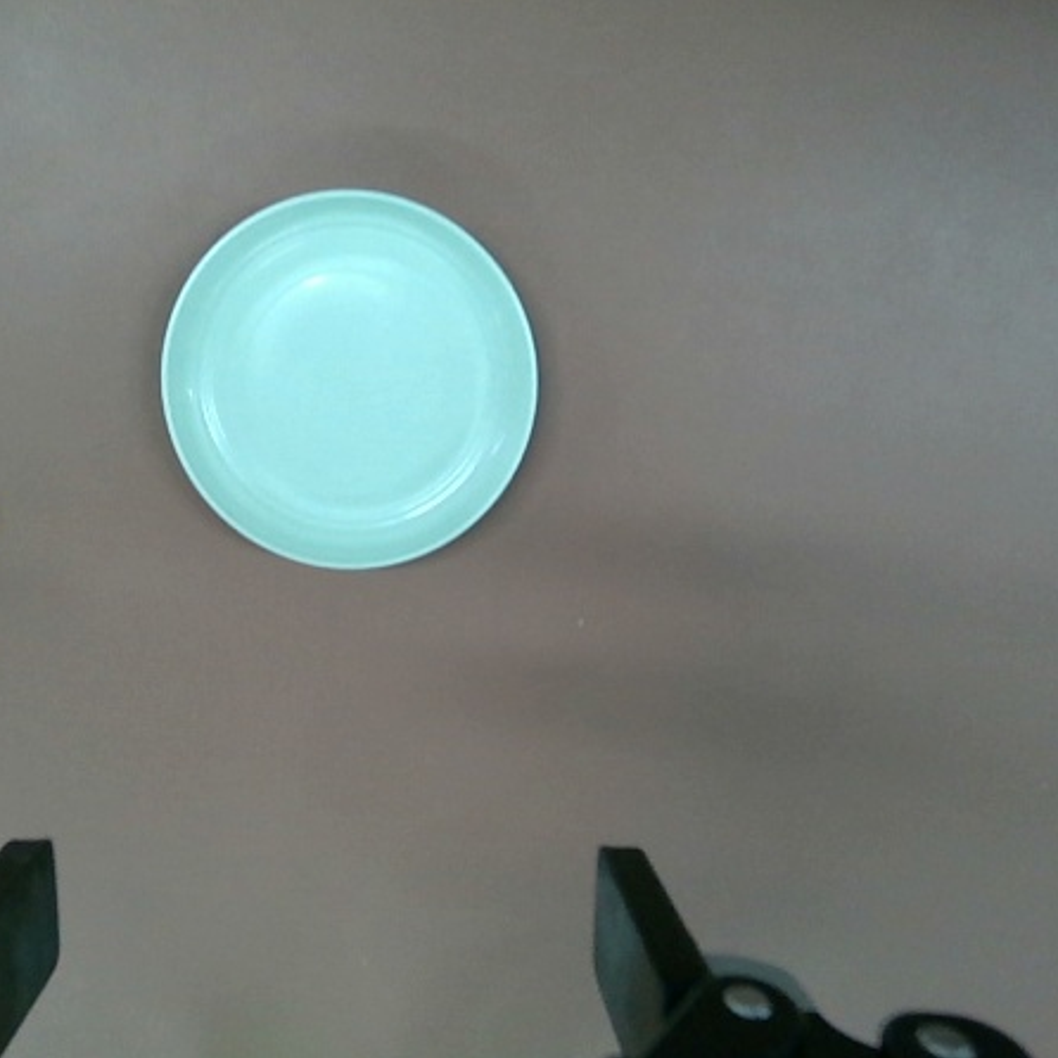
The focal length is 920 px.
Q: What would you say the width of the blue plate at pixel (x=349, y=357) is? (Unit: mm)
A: Around 199 millimetres, I'd say.
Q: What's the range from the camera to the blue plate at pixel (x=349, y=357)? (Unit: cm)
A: That's 50.2 centimetres.
